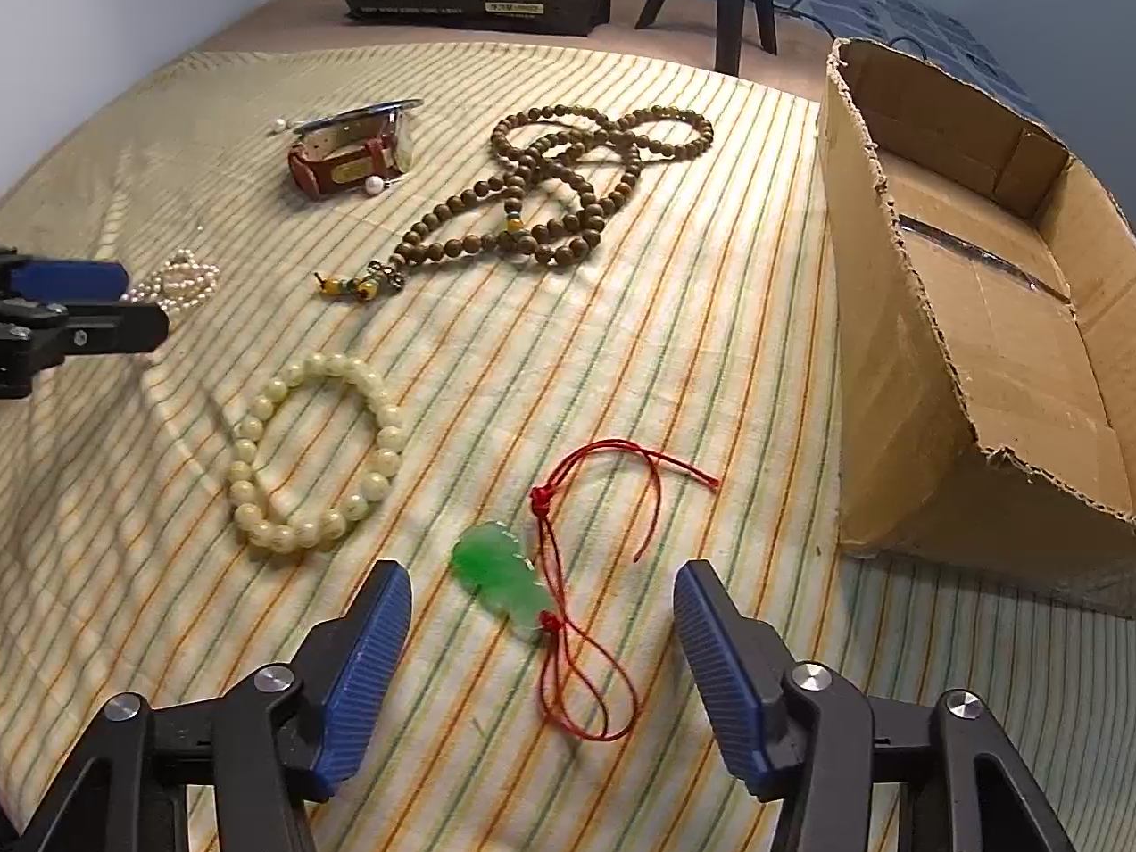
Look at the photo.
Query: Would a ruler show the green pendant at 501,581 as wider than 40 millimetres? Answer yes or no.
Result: no
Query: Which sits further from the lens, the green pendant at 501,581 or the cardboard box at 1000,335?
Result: cardboard box
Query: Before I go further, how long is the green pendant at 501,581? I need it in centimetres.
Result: 2.8
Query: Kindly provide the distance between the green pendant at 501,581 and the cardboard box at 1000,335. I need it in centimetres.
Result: 21.6
